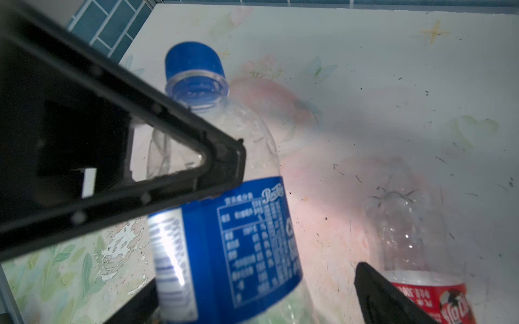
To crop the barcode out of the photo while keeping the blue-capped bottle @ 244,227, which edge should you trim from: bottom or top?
bottom
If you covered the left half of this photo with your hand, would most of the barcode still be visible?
no
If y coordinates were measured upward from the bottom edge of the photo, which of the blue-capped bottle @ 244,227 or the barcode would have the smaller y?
the barcode
